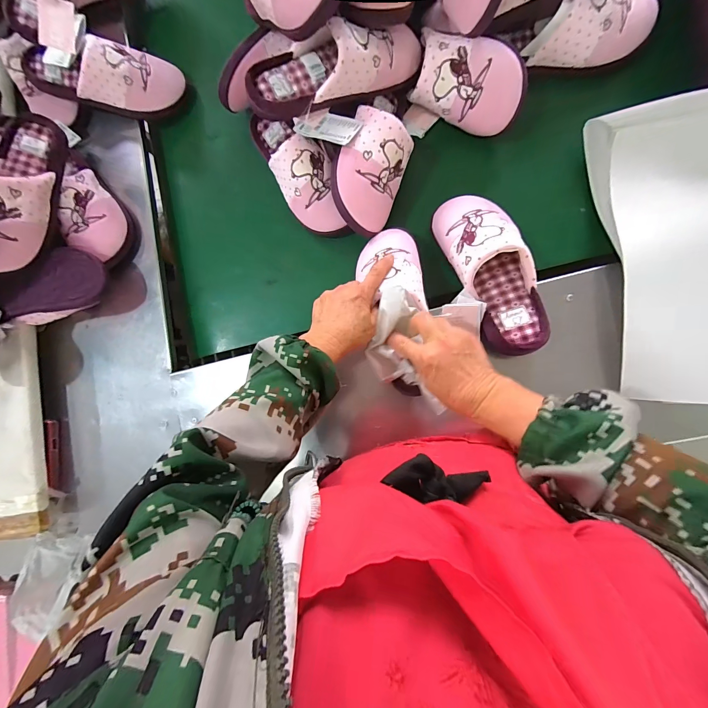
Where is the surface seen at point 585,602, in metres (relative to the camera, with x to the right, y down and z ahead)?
(0.100, 0.107, 0.148)

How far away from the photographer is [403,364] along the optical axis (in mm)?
417

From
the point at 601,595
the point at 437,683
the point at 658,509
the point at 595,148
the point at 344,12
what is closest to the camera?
the point at 437,683

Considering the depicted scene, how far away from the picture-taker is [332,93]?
0.416m

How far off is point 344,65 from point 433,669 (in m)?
0.535

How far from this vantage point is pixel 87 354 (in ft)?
1.806

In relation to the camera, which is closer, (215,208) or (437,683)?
(437,683)

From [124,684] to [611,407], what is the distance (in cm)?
35.3

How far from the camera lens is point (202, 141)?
564 millimetres

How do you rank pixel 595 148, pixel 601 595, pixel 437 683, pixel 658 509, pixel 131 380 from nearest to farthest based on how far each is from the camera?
pixel 437 683, pixel 601 595, pixel 658 509, pixel 595 148, pixel 131 380

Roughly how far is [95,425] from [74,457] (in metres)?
0.066

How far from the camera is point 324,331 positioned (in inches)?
14.53

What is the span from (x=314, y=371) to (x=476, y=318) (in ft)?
0.775

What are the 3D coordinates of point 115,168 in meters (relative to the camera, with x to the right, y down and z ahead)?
(-0.431, -0.336, 0.563)

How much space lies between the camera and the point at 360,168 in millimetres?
430

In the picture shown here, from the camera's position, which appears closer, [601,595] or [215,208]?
[601,595]

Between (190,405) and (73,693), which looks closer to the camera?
(73,693)

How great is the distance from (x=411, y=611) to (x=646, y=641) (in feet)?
0.297

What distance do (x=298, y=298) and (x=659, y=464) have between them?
49.7 centimetres

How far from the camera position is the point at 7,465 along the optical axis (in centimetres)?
50.7

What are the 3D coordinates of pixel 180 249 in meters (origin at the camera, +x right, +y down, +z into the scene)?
(-0.319, -0.193, 0.580)

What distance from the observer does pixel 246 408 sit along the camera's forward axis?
11.72 inches

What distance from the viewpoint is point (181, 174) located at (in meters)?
0.564
